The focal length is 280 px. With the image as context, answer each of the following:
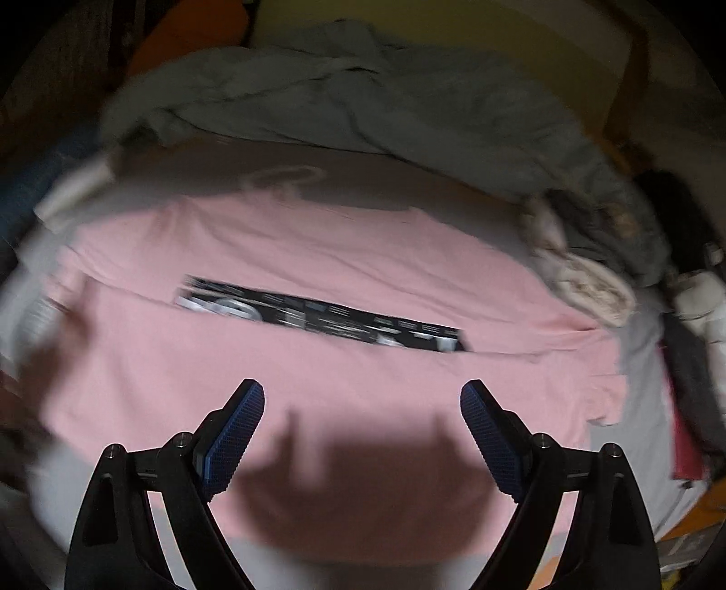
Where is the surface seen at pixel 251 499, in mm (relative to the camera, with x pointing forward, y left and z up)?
(124, 64, -112)

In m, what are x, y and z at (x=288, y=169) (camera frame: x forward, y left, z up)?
(0.375, 0.111, 0.206)

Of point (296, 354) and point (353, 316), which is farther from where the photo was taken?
point (353, 316)

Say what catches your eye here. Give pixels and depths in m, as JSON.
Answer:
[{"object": "narrow black strip", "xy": [318, 316], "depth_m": 0.211}, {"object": "pink shirt", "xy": [318, 254], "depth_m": 0.255}]

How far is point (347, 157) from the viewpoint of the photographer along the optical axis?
1.390 feet

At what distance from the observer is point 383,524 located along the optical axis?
0.127m

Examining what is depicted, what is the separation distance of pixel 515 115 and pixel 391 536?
772 millimetres

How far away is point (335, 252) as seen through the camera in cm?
26.0

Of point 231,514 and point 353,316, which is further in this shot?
point 353,316

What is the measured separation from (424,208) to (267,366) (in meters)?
0.284

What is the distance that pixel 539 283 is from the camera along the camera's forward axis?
0.812ft

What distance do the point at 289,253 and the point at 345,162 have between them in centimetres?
24.5

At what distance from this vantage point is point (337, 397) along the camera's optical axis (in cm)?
17.1

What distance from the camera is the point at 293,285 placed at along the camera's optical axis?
227 millimetres

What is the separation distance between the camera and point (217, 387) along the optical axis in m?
0.159

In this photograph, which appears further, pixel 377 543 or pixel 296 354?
pixel 296 354

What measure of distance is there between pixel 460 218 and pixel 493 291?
0.144 meters

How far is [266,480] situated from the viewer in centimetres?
13.3
